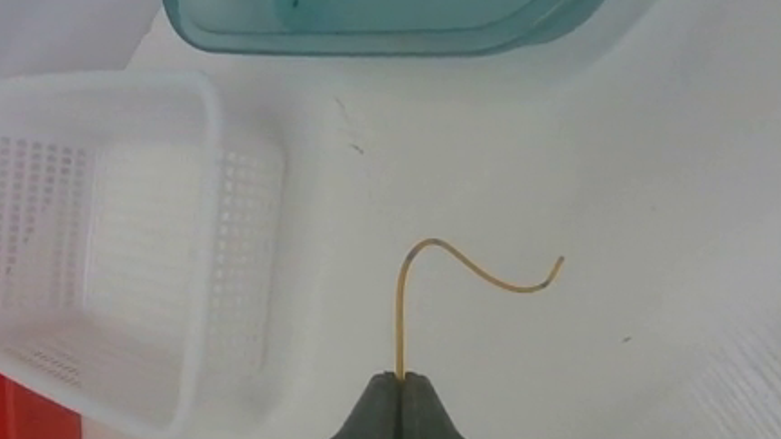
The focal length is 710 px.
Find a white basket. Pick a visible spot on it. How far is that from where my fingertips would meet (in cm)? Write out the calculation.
Where the fingertips would meet: at (402, 381), depth ≈ 14.9 cm
White basket: at (131, 203), depth ≈ 69.3 cm
Forward = object depth - fingertip depth = 69.3 - 14.9 = 54.4 cm
Right of the fingertips ≈ -27.4 cm
Down from the fingertips ≈ -11.1 cm
Distance = √(forward² + right² + down²) = √(54.4² + (-27.4)² + (-11.1)²) = 61.9 cm
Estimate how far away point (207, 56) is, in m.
0.63
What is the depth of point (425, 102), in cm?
49.5
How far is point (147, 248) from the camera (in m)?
0.67
